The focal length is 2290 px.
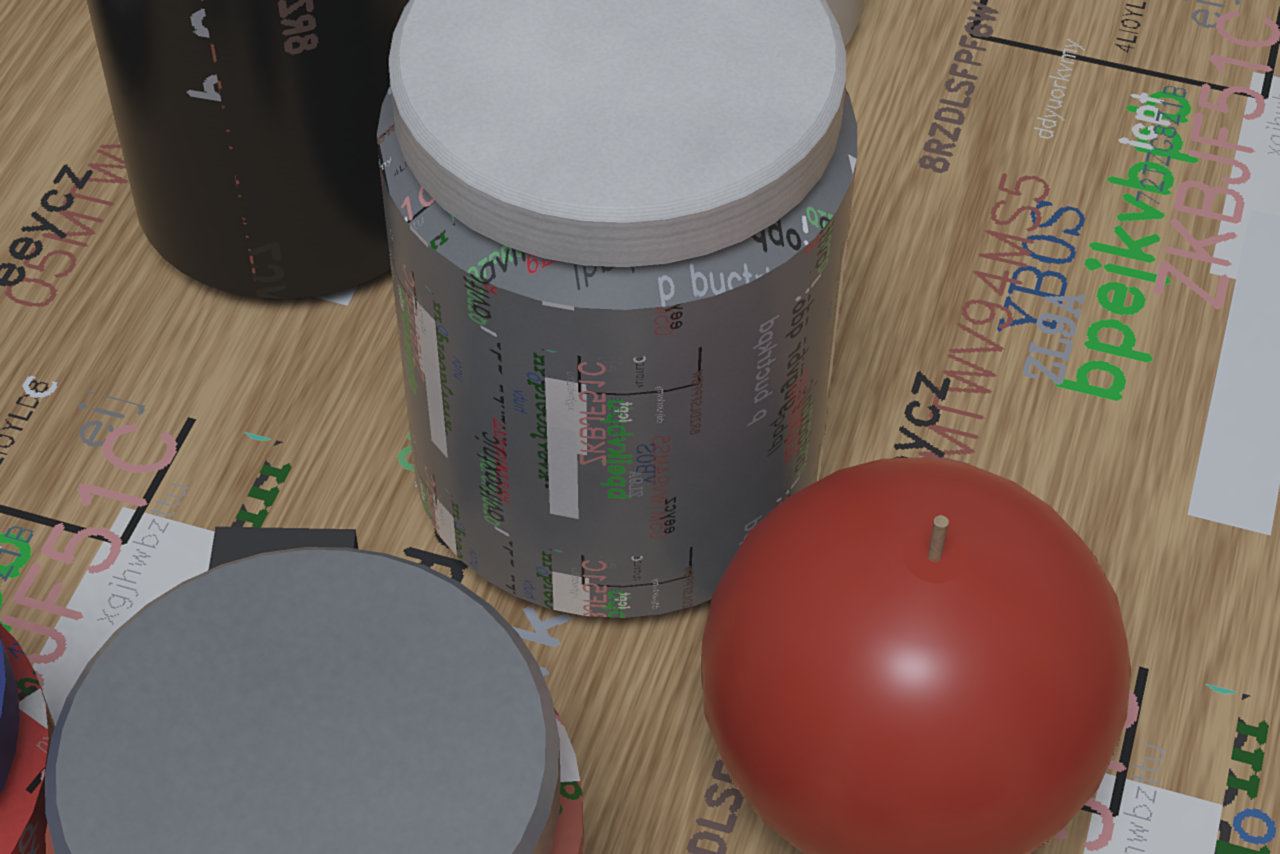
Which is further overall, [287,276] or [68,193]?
[68,193]

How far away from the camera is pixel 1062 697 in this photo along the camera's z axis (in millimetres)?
393

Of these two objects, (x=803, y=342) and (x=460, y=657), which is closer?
(x=460, y=657)

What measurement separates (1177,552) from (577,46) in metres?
0.18

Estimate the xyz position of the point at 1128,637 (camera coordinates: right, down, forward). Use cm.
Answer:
(10.1, 4.4, 47.4)

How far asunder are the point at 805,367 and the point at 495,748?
4.78 inches

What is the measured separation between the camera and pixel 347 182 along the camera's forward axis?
0.50m

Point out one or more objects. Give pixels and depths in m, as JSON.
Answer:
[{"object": "jar", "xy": [615, 281], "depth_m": 0.393}]

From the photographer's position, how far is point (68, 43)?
0.58 metres

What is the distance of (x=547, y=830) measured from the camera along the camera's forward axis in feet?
1.12

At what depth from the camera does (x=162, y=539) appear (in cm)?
48.7

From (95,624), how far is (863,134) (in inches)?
8.75

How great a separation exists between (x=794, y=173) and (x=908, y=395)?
0.13 meters

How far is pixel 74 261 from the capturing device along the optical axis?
1.761ft

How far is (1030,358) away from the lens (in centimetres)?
52.1

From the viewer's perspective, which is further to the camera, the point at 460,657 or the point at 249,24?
the point at 249,24

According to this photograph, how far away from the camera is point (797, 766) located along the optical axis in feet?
1.30

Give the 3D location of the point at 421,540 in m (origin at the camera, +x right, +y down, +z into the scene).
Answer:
(-0.047, 0.024, 0.488)
